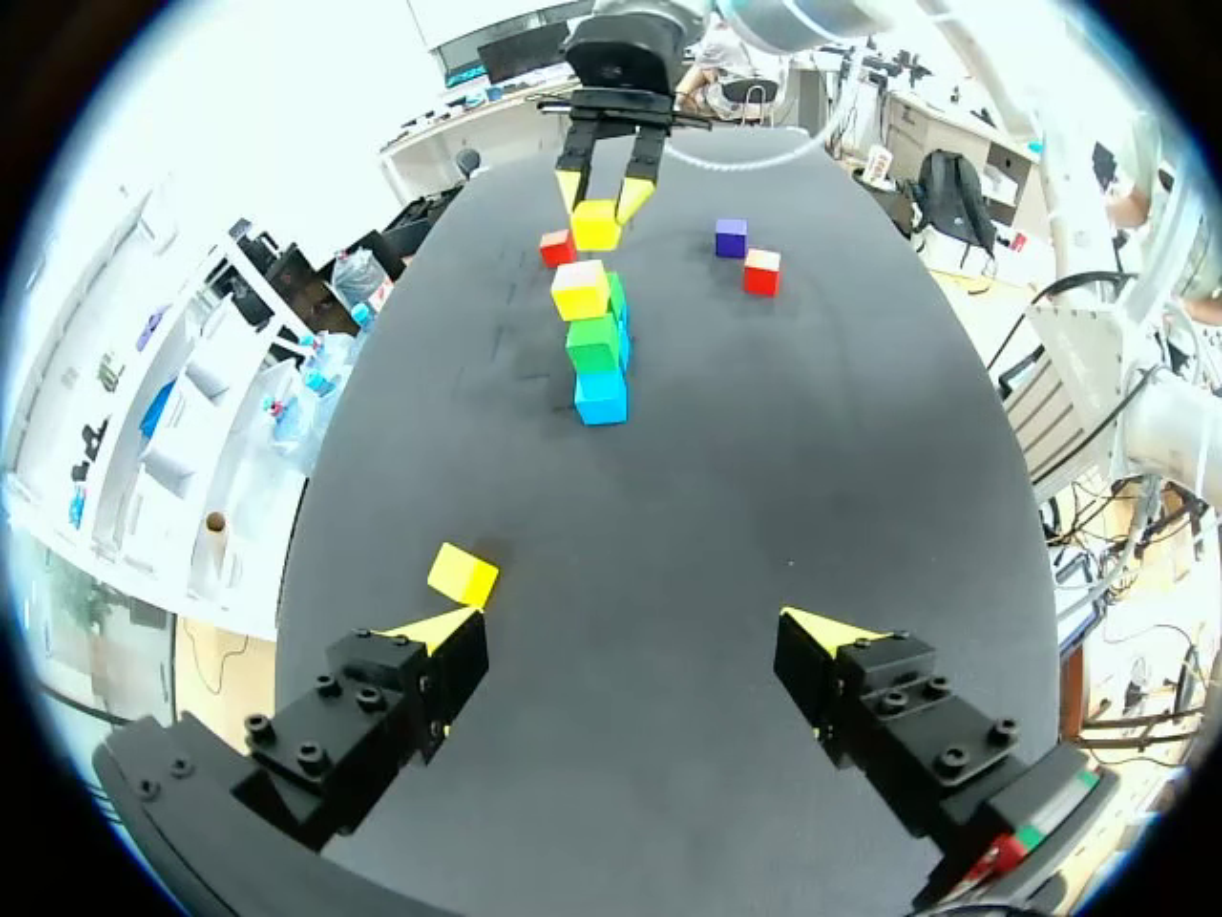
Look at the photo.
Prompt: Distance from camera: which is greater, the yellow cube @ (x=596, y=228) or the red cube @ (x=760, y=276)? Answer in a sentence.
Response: The red cube is the more distant one.

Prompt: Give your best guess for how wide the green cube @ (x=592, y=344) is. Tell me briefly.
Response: Maybe 34 millimetres.

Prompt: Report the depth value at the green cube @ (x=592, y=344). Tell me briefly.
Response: Estimated at 253 millimetres.

